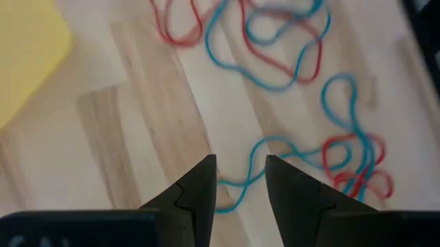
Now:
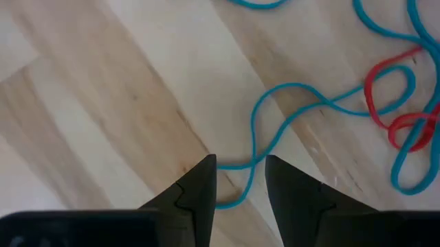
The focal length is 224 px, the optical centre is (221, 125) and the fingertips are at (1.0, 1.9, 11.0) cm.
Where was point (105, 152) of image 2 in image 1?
[149, 154]
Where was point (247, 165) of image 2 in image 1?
[242, 184]
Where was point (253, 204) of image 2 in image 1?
[240, 217]
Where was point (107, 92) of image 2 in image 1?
[163, 115]
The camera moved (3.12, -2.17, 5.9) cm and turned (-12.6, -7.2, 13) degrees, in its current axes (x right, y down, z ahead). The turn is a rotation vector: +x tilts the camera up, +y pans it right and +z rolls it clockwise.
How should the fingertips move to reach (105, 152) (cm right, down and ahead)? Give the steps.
Match in image 1: (149, 154)
Lens distortion: small
With the camera's turn undone = (149, 154) rotated by (12.6, 7.2, -13) degrees = (182, 116)
Parallax in x = 182 - 105 = 77 px
Pixels from centre = 182 - 221 = -39 px
Depth = (focal length * move right - pixels from centre * move ahead) / parallax = (224 * 3.12 - (-39) * 5.9) / 77 = (698.88 - (-230.1)) / 77 = 928.98 / 77 = 12.1 cm
Right of the camera = (x - centre x) * depth / focal length = (105 - 221) * 12.1 / 224 = -6.3 cm
Down from the camera = (y - centre y) * depth / focal length = (152 - 125) * 12.1 / 224 = 1.5 cm
From the fingertips = (right, down, depth) - fingertips = (-6.3, 1.5, 12.1) - (1.0, 1.9, 11.0) = (-7.3, -0.4, 1.1) cm
Is that point where the fingertips would close? no
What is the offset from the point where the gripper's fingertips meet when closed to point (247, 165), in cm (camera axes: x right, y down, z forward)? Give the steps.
Match in image 1: (242, 184)
Lens distortion: small
With the camera's turn undone = (242, 184) rotated by (12.6, 7.2, -13) degrees = (277, 125)
Parallax in y = 125 - 165 = -40 px
Pixels from centre = 125 - 125 = 0 px
Depth = (focal length * move down - pixels from centre * move ahead) / parallax = (224 * (-2.17) - 0 * 5.9) / (-40) = (-486.08 - 0) / (-40) = -486.08 / (-40) = 12.2 cm
Right of the camera = (x - centre x) * depth / focal length = (247 - 221) * 12.2 / 224 = 1.4 cm
Down from the camera = (y - centre y) * depth / focal length = (165 - 125) * 12.2 / 224 = 2.2 cm
From the fingertips = (right, down, depth) - fingertips = (1.4, 2.2, 12.2) - (1.0, 1.9, 11.0) = (0.4, 0.3, 1.2) cm
Is that point where the fingertips would close? maybe
